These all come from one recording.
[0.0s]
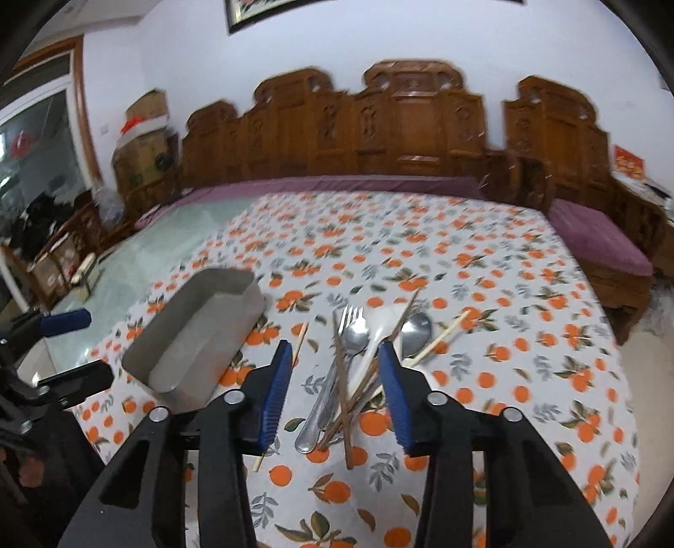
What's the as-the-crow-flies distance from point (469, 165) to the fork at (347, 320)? 1148 millimeters
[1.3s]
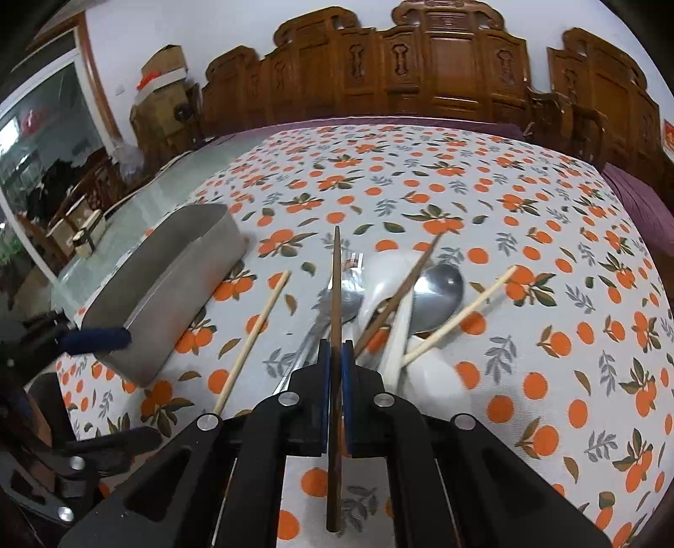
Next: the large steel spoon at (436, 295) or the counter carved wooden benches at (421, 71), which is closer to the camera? the large steel spoon
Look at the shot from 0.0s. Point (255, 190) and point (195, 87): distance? 1161 millimeters
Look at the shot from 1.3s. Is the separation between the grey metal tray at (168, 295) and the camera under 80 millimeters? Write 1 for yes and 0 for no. 0
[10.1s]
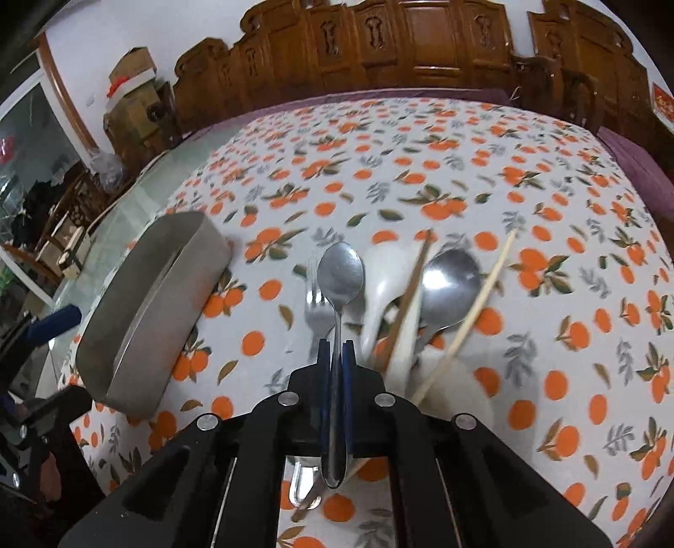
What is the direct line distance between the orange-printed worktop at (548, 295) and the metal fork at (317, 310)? 179 millimeters
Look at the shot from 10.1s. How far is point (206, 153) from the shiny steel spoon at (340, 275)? 612 millimeters
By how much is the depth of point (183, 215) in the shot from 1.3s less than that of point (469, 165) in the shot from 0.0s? 753 millimeters
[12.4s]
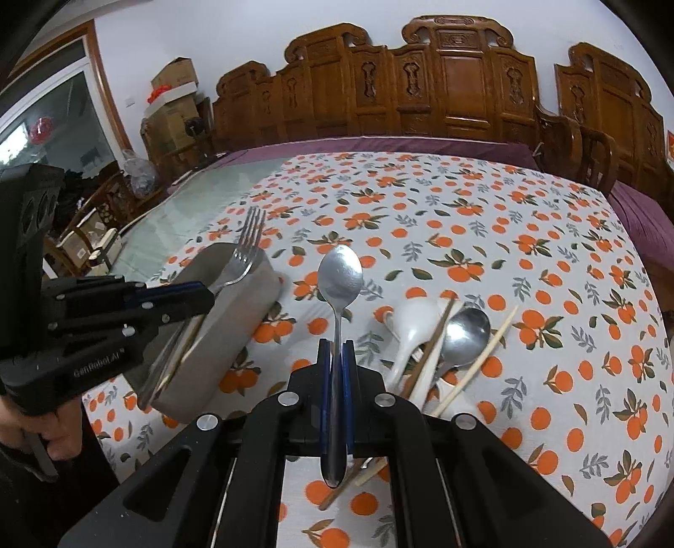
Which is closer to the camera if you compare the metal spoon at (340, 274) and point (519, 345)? the metal spoon at (340, 274)
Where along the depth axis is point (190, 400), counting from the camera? 195 millimeters
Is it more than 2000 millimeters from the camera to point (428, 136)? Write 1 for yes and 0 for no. 0
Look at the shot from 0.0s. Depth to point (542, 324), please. 264 millimeters
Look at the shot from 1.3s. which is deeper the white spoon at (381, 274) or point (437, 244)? point (437, 244)
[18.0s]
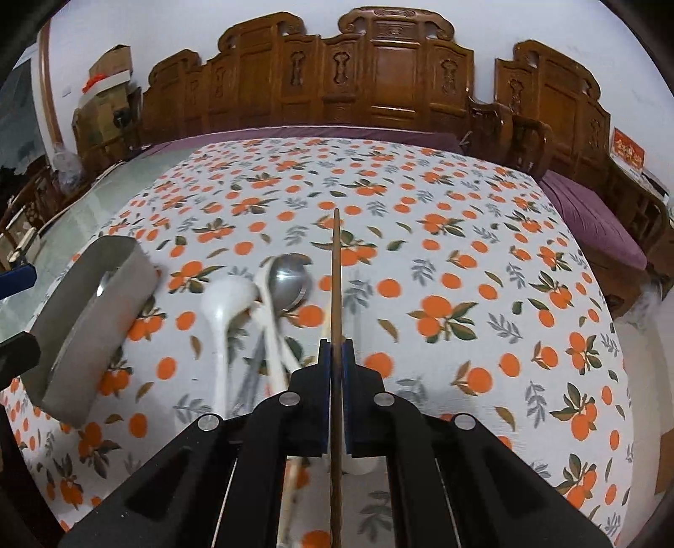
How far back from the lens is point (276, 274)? 222 millimeters
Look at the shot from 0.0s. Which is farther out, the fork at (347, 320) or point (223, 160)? point (223, 160)
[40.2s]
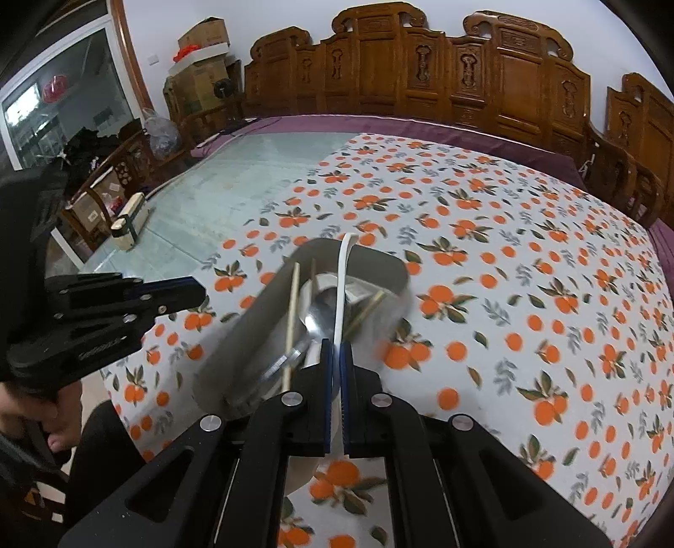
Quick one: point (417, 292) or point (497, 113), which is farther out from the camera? point (497, 113)
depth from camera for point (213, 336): 282 millimeters
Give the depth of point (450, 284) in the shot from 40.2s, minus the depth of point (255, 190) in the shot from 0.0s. -1044 millimeters
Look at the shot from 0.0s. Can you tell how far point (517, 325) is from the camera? 274 millimeters
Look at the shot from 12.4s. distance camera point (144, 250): 538 millimeters
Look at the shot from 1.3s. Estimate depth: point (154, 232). 268 millimeters
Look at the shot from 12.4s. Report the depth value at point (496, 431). 148 millimeters
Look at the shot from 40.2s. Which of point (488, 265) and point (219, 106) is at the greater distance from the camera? point (219, 106)
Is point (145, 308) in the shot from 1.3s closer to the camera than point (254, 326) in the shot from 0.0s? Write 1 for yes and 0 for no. 1
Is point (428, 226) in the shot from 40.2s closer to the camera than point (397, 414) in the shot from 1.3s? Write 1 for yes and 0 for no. 0
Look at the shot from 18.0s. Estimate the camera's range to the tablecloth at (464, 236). 275 millimeters
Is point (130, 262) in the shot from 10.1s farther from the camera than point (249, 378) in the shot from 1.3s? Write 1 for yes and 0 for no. 1
